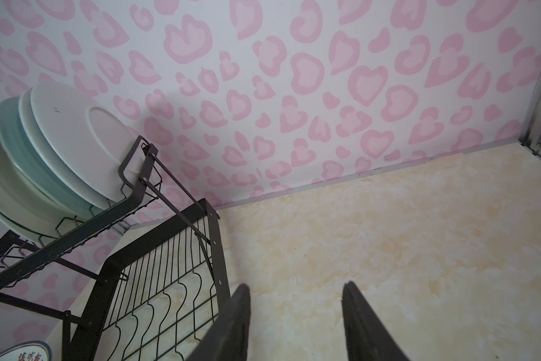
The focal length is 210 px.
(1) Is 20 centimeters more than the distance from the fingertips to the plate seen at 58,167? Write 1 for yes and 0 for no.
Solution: 0
